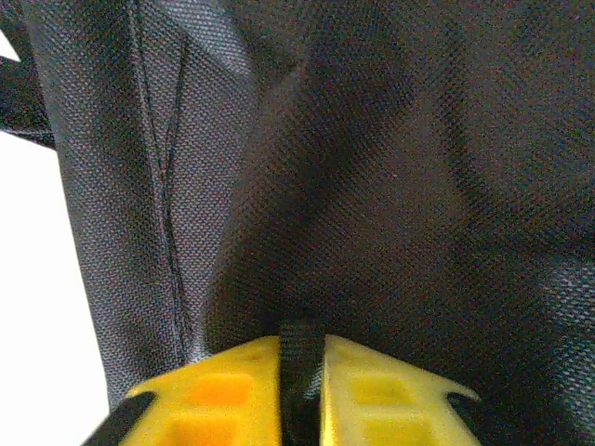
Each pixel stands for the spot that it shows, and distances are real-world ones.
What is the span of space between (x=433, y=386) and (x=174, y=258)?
6.9 cm

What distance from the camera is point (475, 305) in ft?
0.27

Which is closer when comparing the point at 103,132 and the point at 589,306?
the point at 589,306

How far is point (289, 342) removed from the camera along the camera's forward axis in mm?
80

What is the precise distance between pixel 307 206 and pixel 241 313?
0.03m

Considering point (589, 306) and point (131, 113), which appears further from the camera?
point (131, 113)

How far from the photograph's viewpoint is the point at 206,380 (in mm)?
71

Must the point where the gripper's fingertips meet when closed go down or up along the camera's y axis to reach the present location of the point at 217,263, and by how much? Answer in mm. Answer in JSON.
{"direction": "up", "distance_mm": 24}

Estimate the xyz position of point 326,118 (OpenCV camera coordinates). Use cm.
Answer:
(0.7, -2.2, 7.7)

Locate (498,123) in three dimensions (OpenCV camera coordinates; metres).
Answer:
(0.044, -0.021, 0.078)

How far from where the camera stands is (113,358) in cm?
10.3

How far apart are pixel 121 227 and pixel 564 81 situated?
10.8cm

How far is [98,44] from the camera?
0.300 ft

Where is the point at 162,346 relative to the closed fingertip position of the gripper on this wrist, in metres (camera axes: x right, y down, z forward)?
(-0.039, 0.001, 0.008)

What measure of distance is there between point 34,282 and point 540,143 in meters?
0.18

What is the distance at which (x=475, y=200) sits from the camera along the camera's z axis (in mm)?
80

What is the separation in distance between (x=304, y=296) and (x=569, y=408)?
0.194 ft

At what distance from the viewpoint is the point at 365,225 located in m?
0.08

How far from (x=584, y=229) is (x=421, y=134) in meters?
0.04

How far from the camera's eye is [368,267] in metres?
0.09

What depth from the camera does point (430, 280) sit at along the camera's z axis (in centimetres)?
8.6

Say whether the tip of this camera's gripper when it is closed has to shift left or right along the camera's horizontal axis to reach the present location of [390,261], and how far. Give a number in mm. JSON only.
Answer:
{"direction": "right", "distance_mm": 21}

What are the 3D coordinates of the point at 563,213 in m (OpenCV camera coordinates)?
(0.054, -0.002, 0.072)

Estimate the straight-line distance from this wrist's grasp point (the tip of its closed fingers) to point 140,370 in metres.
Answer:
0.05

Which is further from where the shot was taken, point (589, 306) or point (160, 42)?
point (160, 42)
